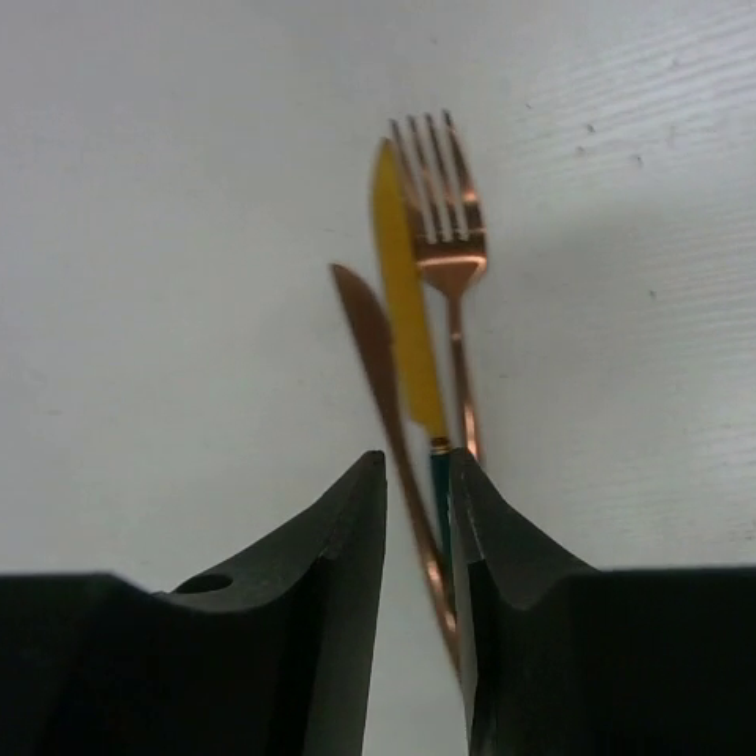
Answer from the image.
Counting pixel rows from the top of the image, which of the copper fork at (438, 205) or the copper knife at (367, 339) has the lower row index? The copper fork
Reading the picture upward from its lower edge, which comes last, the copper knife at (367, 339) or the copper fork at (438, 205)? The copper fork
